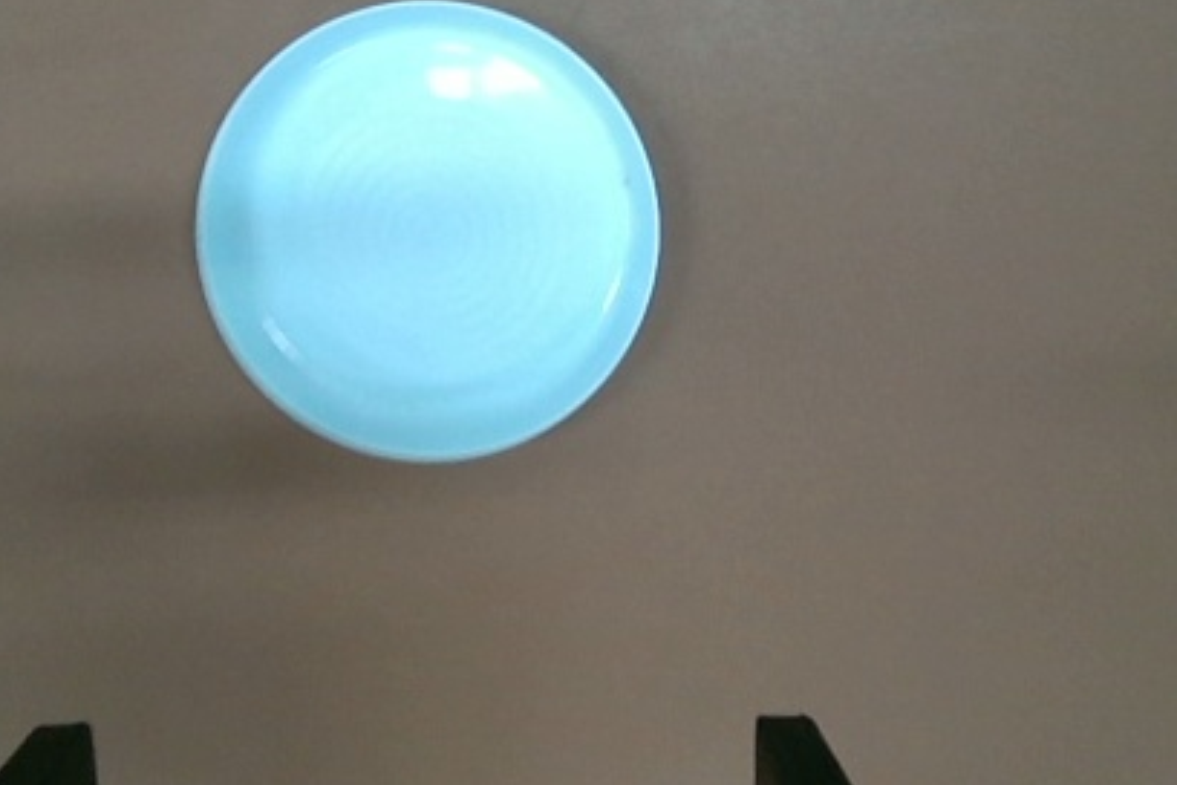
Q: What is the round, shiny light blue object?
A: A plate
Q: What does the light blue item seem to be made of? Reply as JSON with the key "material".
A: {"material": "glazed ceramic"}
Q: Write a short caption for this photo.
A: A light blue plate on a plain brown surface
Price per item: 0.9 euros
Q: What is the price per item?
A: 0.9 euros
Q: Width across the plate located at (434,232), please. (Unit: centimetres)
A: 18.8
